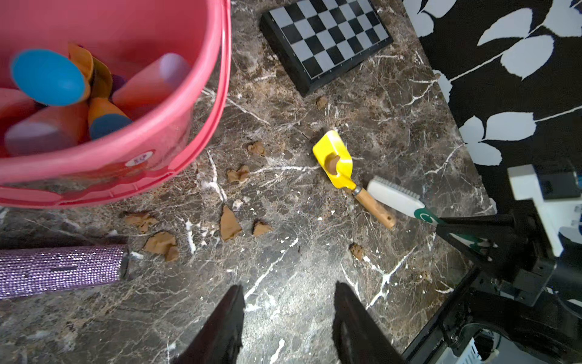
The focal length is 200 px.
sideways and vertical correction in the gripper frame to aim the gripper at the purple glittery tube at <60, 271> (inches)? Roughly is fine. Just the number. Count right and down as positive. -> [-8, 3]
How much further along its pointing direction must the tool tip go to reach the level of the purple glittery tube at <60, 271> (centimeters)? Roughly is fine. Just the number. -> 7
